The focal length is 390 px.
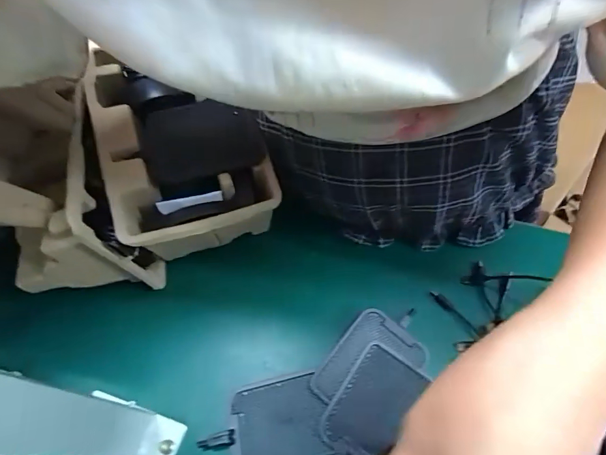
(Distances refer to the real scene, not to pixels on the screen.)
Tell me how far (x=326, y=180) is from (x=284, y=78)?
181 millimetres

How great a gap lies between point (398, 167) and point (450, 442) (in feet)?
0.765

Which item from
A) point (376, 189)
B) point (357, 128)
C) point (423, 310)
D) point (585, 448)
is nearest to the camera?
point (585, 448)

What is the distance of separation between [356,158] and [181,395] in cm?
27.9

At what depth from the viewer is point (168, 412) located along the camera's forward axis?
376 mm

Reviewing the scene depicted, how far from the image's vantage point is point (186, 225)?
0.352 m

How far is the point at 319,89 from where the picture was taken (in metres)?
0.187

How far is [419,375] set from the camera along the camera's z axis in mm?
356

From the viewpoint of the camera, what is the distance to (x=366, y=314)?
0.391 meters

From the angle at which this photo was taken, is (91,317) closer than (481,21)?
No

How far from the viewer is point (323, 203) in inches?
15.63

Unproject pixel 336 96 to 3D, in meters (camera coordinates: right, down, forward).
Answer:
(0.017, -0.064, 0.187)

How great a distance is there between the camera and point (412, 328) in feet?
1.268

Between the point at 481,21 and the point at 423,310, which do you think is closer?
the point at 481,21

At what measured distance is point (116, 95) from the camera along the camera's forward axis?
40.2 centimetres

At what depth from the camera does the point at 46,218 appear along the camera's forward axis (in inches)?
13.88

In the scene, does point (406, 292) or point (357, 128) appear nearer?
point (357, 128)

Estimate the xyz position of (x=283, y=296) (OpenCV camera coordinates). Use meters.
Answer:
(-0.019, 0.077, 0.440)

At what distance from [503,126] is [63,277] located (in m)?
0.427

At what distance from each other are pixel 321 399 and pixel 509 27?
326mm

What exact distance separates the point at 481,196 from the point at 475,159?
0.056 metres

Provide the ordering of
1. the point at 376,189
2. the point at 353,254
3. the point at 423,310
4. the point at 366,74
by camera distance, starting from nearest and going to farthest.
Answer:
the point at 366,74, the point at 376,189, the point at 423,310, the point at 353,254

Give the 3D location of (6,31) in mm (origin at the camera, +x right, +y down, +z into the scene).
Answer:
(-167, -112, 239)
